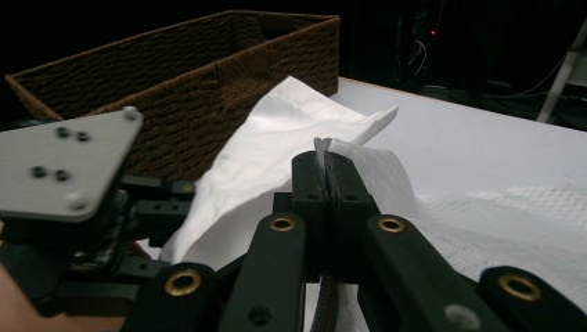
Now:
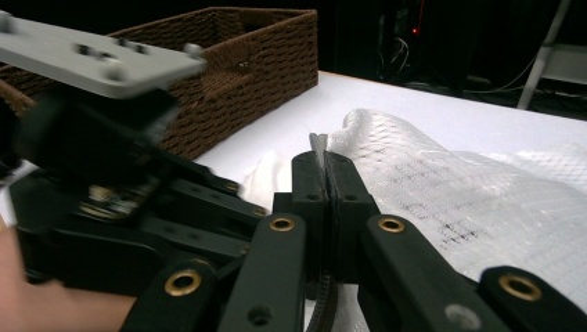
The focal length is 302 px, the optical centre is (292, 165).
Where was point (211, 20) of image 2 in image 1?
[229, 23]
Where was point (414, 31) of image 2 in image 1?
[433, 33]
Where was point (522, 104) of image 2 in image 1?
[545, 112]
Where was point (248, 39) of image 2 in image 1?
[269, 47]
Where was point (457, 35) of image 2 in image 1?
[478, 38]
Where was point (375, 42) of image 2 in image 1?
[393, 44]
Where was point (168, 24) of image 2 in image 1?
[186, 27]
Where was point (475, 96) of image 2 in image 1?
[495, 101]
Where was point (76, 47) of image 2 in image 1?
moved
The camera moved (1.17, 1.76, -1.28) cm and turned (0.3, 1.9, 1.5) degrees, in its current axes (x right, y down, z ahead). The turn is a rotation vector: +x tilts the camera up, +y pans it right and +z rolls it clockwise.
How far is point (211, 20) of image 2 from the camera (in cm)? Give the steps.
Match in image 1: (229, 23)
Lens distortion: small
Without the rotation = (229, 23) rotated by (-0.3, -1.9, -1.5) degrees = (215, 26)
Disparity in y = 26 - 20 = 6 px, too small to triangulate
Depth by eye: about 59.8 cm
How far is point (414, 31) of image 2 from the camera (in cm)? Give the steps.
Match in image 1: (433, 33)
Lens distortion: small
Without the rotation = (433, 33) rotated by (-0.3, -1.9, -1.5) degrees = (417, 33)
Disparity in x = 417 - 414 = 3 px, too small to triangulate
Depth by eye: about 175.9 cm
